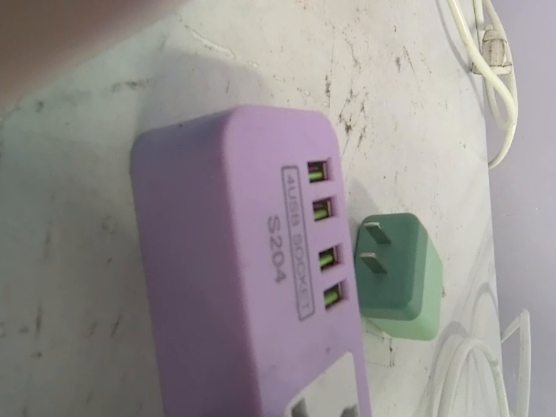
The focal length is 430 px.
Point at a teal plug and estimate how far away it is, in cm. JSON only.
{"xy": [400, 271], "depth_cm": 17.7}
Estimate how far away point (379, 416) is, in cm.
20.1
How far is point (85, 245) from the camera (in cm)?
9.3
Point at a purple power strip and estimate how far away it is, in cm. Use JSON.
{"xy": [252, 300], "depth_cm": 8.6}
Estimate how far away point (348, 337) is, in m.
0.114
